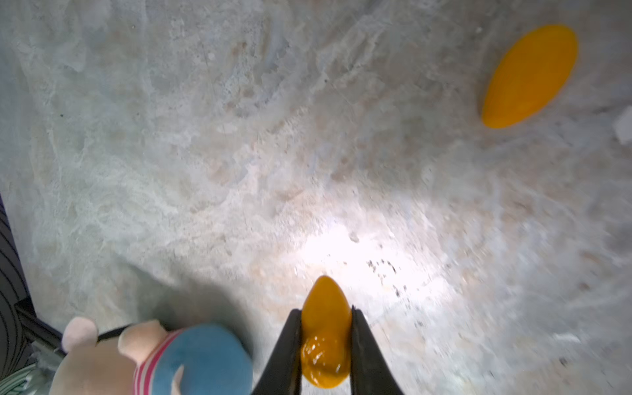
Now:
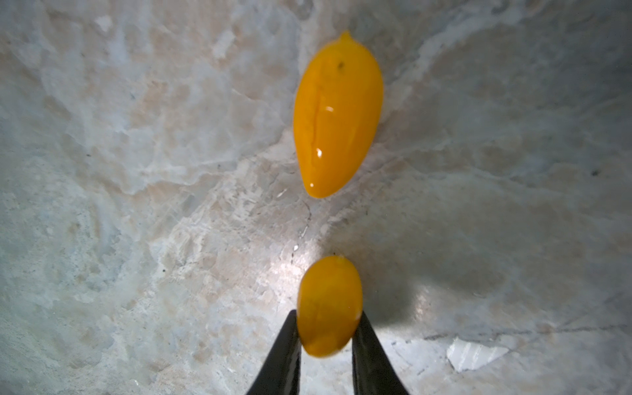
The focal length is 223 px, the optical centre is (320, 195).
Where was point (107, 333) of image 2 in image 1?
[242, 165]
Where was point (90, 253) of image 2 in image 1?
[249, 74]
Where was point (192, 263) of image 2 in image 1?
[360, 66]
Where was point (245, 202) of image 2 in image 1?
out of view
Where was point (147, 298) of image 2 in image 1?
[297, 117]
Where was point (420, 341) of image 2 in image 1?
[586, 116]
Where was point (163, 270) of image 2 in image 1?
[325, 80]
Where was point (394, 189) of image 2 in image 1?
out of view
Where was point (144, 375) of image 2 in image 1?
[270, 208]
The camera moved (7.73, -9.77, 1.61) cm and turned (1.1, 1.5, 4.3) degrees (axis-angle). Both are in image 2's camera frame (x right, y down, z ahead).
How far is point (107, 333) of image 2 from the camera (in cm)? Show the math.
Same point in image 1: (242, 165)
Lens distortion: small, but non-square pixels can throw off triangulation
Depth ≈ 14.6 cm
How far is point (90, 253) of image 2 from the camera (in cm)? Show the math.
Same point in image 1: (249, 74)
Lens distortion: small, but non-square pixels can throw off triangulation
Depth ≈ 12.8 cm
